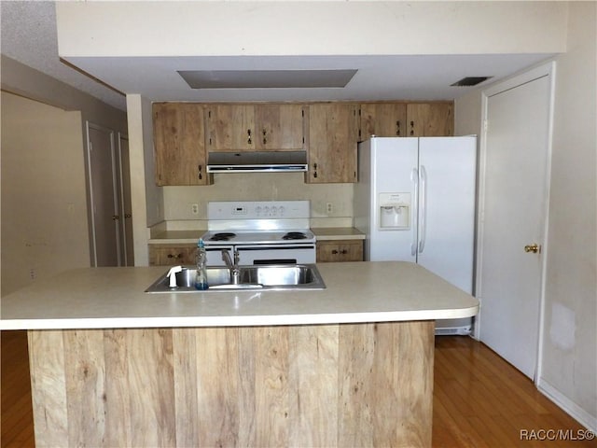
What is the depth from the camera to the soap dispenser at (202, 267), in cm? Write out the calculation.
Edge pixels: (202, 238), (201, 290)
True size parallel to the image plane ≈ 25.2 cm
Apparent size = √((202 - 201)² + (290 - 238)²) = 52 px
Focal length ≈ 420 px
Distance from the camera = focal length × true size / apparent size = 420 × 25.2 / 52 = 203.5 cm
